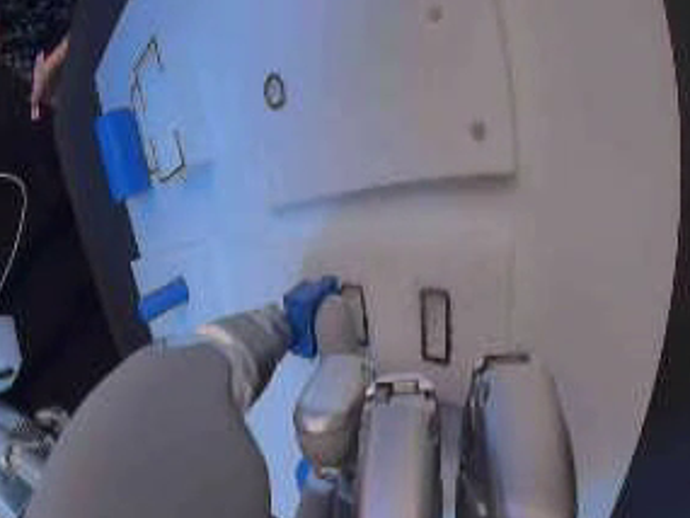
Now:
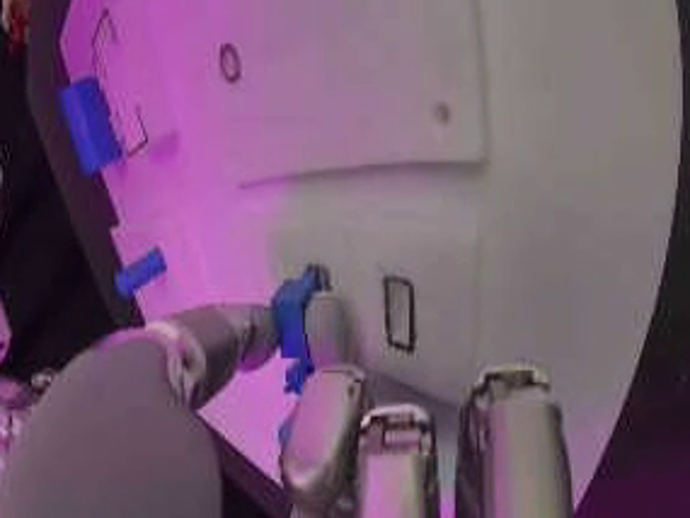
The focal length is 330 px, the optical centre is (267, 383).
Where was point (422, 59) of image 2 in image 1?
[459, 84]
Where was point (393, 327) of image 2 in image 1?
[429, 341]
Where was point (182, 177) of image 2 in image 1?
[214, 205]
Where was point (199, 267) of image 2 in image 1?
[225, 296]
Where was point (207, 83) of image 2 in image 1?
[249, 110]
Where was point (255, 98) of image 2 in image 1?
[299, 122]
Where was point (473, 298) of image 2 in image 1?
[506, 306]
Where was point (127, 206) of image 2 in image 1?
[150, 238]
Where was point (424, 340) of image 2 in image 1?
[460, 352]
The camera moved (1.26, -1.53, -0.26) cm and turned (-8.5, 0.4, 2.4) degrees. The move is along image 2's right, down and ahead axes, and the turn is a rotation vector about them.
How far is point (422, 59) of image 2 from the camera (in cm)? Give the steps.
In image 1: (459, 84)
Lens distortion: too large to triangulate
Depth by eye ≈ 6.2 cm
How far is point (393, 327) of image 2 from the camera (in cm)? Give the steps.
In image 1: (429, 341)
Lens distortion: too large to triangulate
Depth by eye ≈ 11.4 cm
